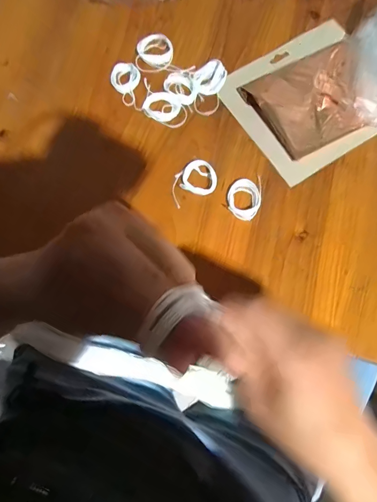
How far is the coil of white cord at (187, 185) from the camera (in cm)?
38.8
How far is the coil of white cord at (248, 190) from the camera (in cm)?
38.5
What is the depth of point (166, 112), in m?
0.410
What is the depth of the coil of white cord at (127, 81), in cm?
42.2
